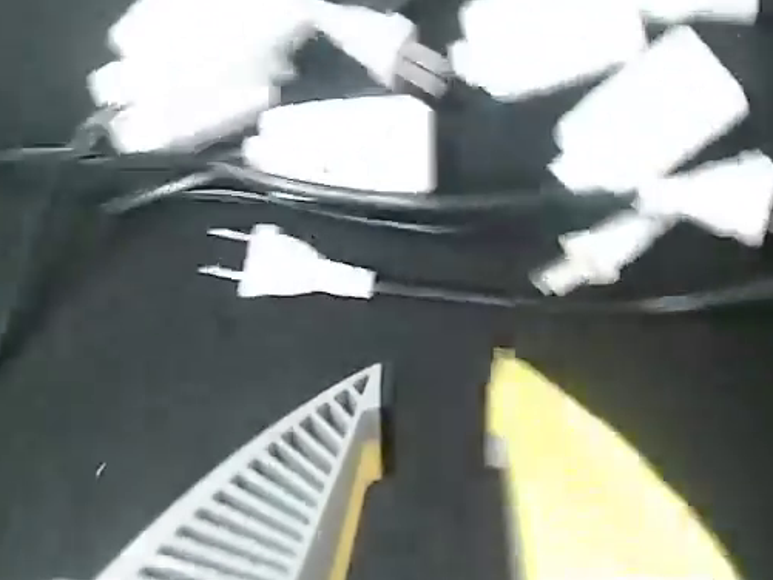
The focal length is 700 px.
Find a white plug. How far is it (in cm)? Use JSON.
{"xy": [281, 267], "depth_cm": 27.2}
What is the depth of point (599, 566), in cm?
8.3
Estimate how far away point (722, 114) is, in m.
0.246
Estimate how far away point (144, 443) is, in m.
0.274
